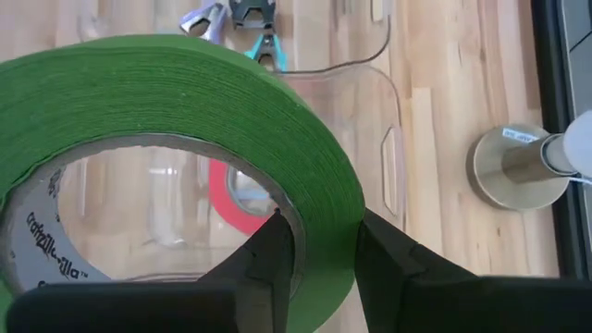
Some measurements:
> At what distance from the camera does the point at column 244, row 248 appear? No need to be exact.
Roughly 3 inches.
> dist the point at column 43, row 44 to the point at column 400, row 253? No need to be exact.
Roughly 18 inches in a straight line.
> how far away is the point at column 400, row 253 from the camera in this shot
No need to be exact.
Depth: 3 inches.
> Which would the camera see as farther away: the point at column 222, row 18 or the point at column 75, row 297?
It would be the point at column 222, row 18.
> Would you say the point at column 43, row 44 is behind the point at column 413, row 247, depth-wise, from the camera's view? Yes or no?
Yes
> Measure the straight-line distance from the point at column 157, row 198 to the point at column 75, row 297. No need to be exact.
I get 13 inches.
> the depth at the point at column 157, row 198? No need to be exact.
It's roughly 13 inches from the lens.
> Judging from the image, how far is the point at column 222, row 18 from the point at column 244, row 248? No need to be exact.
13 inches or so.
